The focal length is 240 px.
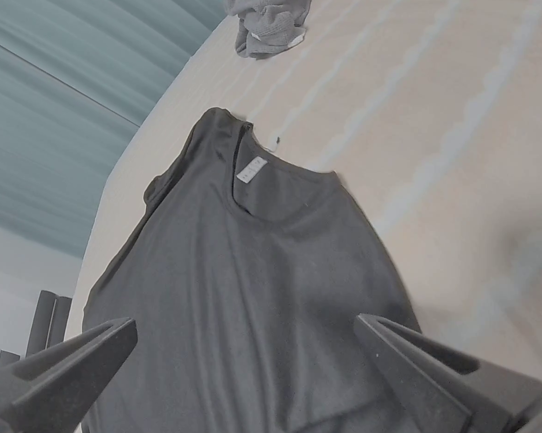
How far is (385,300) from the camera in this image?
12.4 cm

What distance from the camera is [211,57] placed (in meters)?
0.65

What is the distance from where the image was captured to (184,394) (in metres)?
0.19

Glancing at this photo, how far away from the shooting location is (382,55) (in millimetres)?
192

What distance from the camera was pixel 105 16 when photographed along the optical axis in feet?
2.85

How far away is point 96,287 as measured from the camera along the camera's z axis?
0.45 metres

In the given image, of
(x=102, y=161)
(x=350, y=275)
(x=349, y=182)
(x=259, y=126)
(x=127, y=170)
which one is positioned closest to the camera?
(x=350, y=275)

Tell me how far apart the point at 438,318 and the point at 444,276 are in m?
0.02

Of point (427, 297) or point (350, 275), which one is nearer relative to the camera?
point (427, 297)

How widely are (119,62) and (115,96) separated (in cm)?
22.5

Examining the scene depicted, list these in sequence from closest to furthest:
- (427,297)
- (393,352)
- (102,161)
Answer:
(393,352) → (427,297) → (102,161)

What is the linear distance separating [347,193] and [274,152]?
10.4 centimetres

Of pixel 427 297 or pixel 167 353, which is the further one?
pixel 167 353

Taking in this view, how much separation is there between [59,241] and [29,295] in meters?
0.62

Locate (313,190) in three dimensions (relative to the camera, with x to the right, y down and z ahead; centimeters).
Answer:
(3.3, -2.0, 18.7)

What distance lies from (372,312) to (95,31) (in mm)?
1695

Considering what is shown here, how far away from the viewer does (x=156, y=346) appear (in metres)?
0.24

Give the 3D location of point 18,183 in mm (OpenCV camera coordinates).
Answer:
(-2043, -244, 1296)

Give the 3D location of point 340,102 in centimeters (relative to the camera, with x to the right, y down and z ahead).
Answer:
(6.7, -10.5, 20.8)

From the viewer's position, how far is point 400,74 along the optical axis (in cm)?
17.2

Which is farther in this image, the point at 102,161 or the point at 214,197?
the point at 102,161

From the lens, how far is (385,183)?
15.4cm

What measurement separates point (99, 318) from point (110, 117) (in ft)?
4.69
